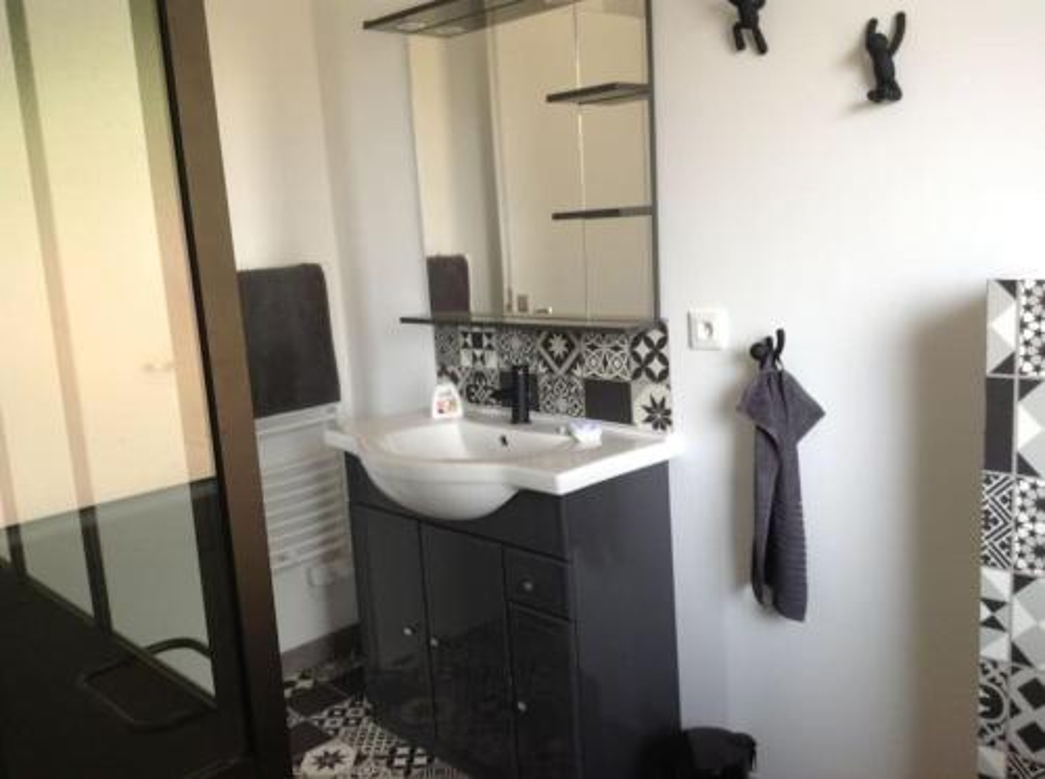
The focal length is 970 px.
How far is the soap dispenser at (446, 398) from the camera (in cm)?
266.8
